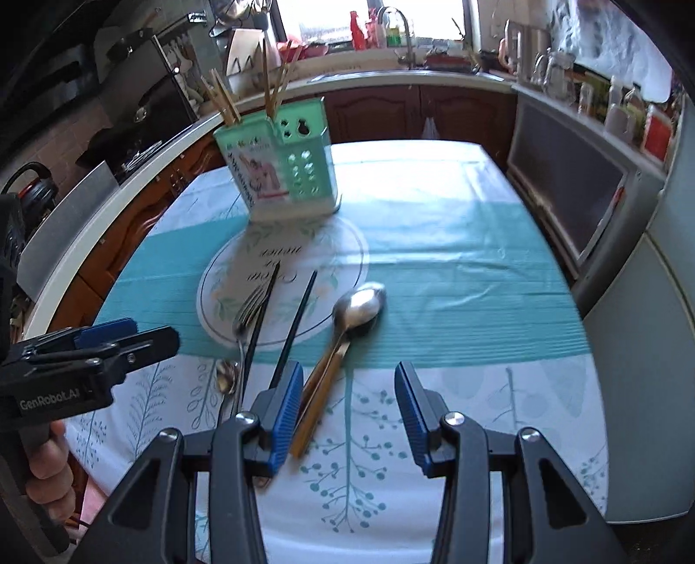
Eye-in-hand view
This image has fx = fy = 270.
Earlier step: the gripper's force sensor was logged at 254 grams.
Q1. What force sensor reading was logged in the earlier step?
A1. The logged reading was 254 grams.

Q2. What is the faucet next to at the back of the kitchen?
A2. The sink

Q3. At what distance from the camera does the spot at (x=495, y=438) appear? Answer in a sentence.
A3. The depth is 6.8cm.

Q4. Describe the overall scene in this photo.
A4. A gripper reaches over a table in a kitchen, with another gripper held by a hand at the left. The table has a patterned cloth, with several eating utensils lying on it and a container of sticks toward the back. Behind it, a curved counter with a sink runs below a bright window.

Q5. The spot at (x=340, y=463) vs the small spoon at (x=226, y=375), which is nearer the lens? Answer in a sentence.
A5. I'd say the spot at (x=340, y=463).

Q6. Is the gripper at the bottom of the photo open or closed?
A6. The gripper is open, with a gap between its two jaws.

Q7. What distance separates the small spoon at (x=226, y=375) from the green utensil holder at (x=282, y=174)? Tell me briefly.
A7. Around 22.5cm.

